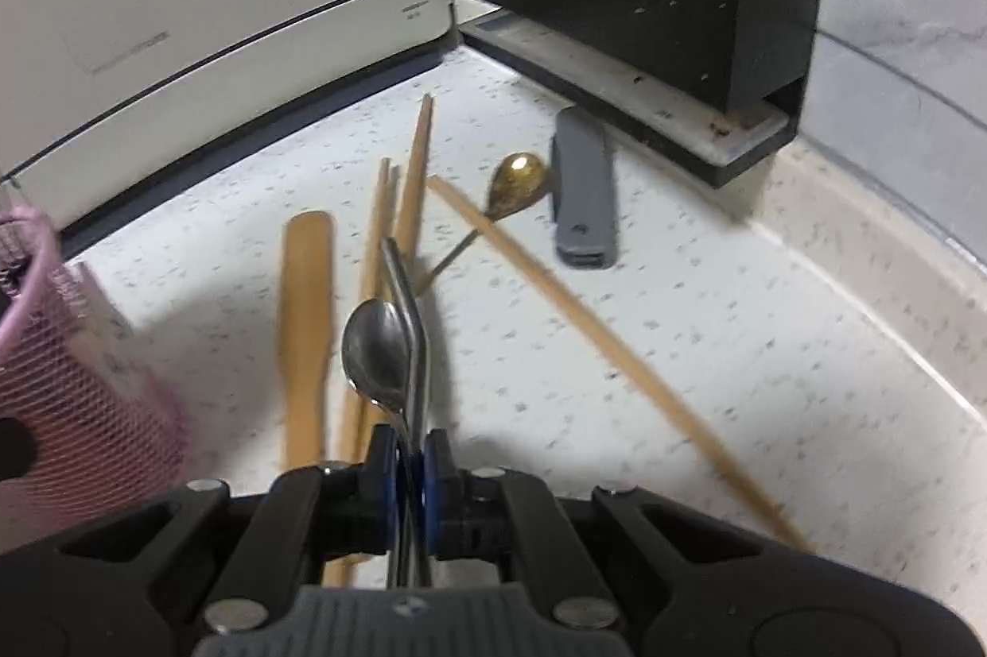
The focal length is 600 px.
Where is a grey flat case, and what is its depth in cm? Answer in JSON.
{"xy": [585, 196], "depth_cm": 23.8}
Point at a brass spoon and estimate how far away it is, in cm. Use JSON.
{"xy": [518, 180], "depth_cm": 25.5}
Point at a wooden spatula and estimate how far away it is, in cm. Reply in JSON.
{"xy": [307, 339], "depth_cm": 23.0}
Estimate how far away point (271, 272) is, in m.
0.262
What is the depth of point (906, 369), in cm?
16.2
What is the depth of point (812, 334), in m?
0.183
